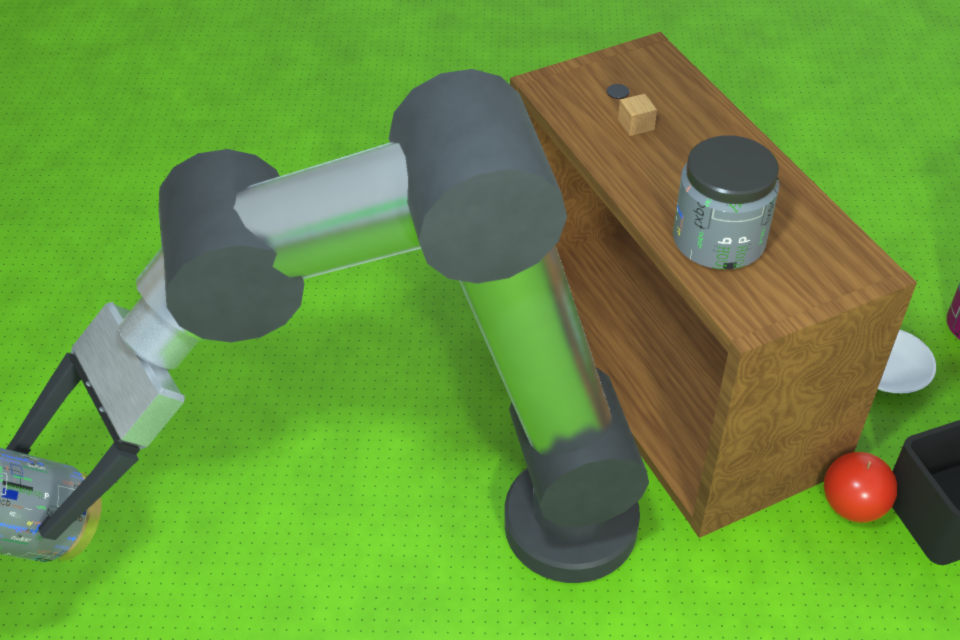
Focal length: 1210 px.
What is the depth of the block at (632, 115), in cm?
127.2
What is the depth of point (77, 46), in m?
1.89
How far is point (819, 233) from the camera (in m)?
1.15
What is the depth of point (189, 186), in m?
0.97
